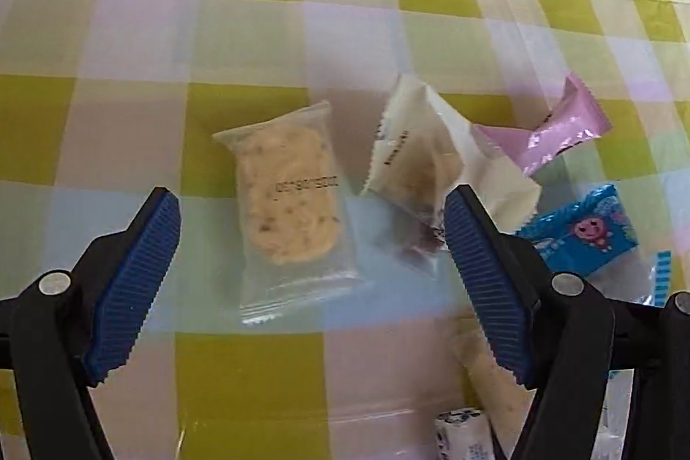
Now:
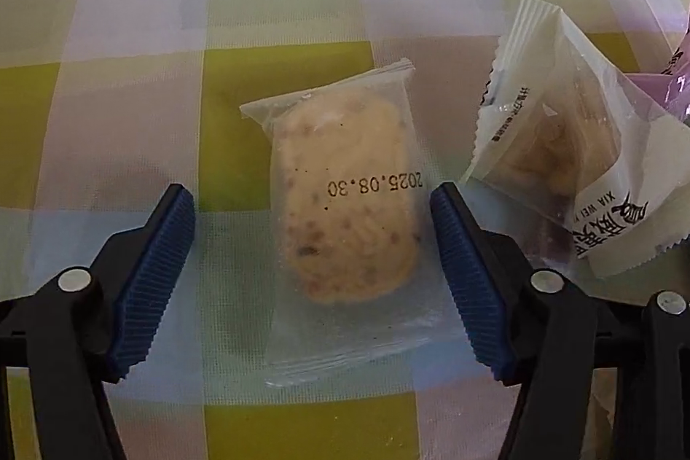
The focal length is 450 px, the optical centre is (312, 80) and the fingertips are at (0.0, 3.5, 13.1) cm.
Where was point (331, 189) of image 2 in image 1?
[278, 188]
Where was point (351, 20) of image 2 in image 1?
[297, 70]
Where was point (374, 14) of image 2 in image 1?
[314, 68]
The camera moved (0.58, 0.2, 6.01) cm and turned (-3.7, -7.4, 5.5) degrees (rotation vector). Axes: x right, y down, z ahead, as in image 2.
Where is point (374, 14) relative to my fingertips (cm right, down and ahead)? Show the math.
Match in image 1: (314, 68)
Lens distortion: small
Corrected for the turn = (314, 68) rotated by (3.7, 7.4, -5.5) degrees = (370, 36)
Disparity in y = 36 - 14 = 22 px
Pixels from centre = 36 - 80 = -44 px
Depth = (focal length * move down - pixels from centre * move ahead) / disparity = (450 * 0.2 - (-44) * 6.01) / 22 = (90 - (-264.44)) / 22 = 354.44 / 22 = 16.1 cm
Right of the camera = (x - centre x) * depth / focal length = (374 - 312) * 16.1 / 450 = 2.2 cm
Down from the camera = (y - centre y) * depth / focal length = (14 - 80) * 16.1 / 450 = -2.4 cm
From the fingertips = (right, down, depth) - fingertips = (2.2, -2.4, 16.1) - (0.0, 3.5, 13.1) = (2.2, -5.9, 3.0) cm
Would the fingertips close on that exact spot? no
